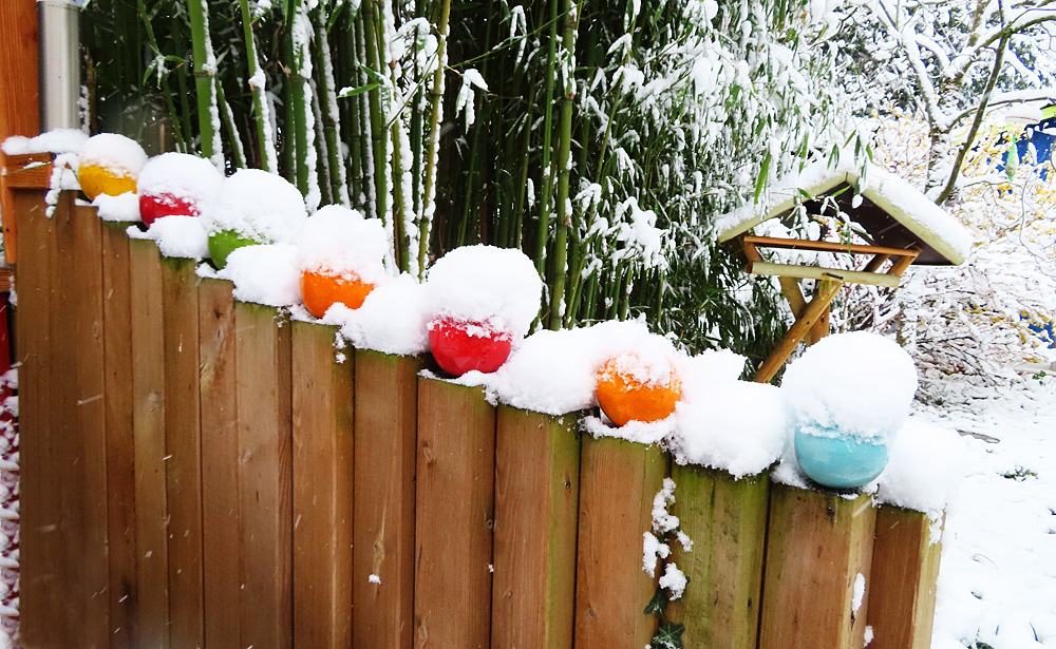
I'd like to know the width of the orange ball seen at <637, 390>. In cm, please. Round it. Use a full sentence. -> Width-wise, the orange ball seen at <637, 390> comes in at 12 centimeters.
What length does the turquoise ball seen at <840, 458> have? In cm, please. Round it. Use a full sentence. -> The span of the turquoise ball seen at <840, 458> along its longest direction is 12 centimeters.
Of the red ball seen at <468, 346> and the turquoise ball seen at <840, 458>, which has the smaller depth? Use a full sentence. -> Of the turquoise ball seen at <840, 458> and the red ball seen at <468, 346>, the one nearer the lens is the turquoise ball.
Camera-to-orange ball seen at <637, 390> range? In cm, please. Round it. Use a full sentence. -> From the lens, the orange ball seen at <637, 390> is about 119 centimeters away.
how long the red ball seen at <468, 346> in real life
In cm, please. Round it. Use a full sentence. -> The estimate for the length of the red ball seen at <468, 346> is 13 centimeters.
